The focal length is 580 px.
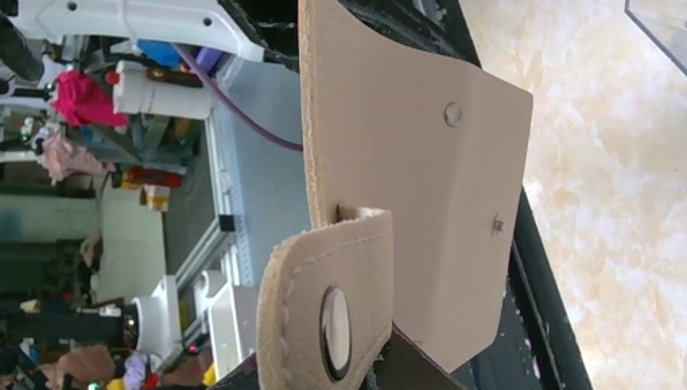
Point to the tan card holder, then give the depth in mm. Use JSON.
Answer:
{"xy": [411, 177], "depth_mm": 139}

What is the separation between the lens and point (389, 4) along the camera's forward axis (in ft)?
0.60

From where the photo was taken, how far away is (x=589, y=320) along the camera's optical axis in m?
0.38

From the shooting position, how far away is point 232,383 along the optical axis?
0.08m

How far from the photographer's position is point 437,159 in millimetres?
150

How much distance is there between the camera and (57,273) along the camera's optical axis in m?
5.57

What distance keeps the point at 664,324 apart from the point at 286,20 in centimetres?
28.2

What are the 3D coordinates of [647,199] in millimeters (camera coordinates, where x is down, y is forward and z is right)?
(2, 348, 186)

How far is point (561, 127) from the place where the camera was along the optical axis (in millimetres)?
408

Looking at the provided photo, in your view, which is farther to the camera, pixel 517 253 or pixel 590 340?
pixel 517 253

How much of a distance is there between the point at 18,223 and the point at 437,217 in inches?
236.01

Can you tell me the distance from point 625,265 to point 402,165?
0.924 ft

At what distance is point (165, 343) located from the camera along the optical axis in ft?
3.49

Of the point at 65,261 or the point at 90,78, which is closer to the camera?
the point at 90,78

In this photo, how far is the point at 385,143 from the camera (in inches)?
5.06

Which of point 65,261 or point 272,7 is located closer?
point 272,7

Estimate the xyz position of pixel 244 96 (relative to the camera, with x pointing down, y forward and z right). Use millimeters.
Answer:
(-156, 933, -156)

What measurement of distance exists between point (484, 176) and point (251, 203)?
727 mm
